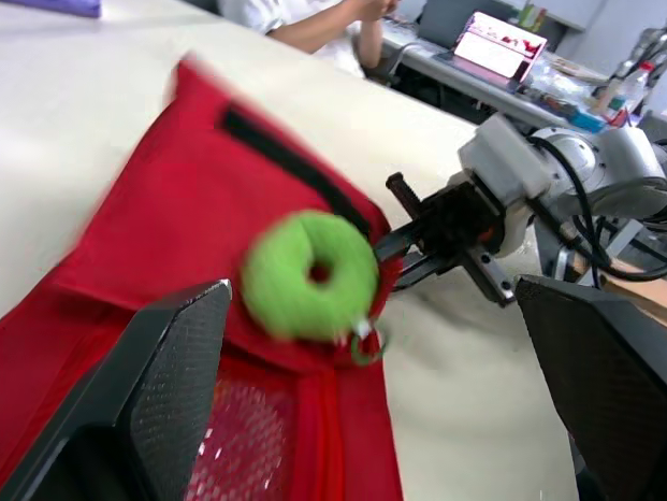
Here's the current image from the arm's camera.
- Next, the distance between the point at (288, 140) and the point at (327, 372). (Unit: centimetres) Format: JSON
- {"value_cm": 13.3}
- the depth at the point at (349, 10)? (Unit: centimetres) Format: JSON
- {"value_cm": 95.1}
- Let me know the depth of the person at (334, 12). (Unit: centimetres) Format: JSON
- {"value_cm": 94.8}
- What is the distance between the camera and the point at (406, 286)? (Unit: centimetres) Format: JSON
- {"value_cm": 27.6}
- I'd like the distance from the camera to the point at (306, 488). (Unit: centimetres) Format: JSON
- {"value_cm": 16.3}
- How far does the point at (288, 140) lie from the point of view of this shot? (Unit: centimetres) Format: JSON
- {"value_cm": 24.8}
- Estimate how far from the lens the point at (327, 372) is. (Unit: centimetres) Format: JSON
- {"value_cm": 20.5}
- Work out how far the point at (211, 116) is from the camera's viewpoint. (Unit: centimetres) Format: JSON
- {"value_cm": 21.7}
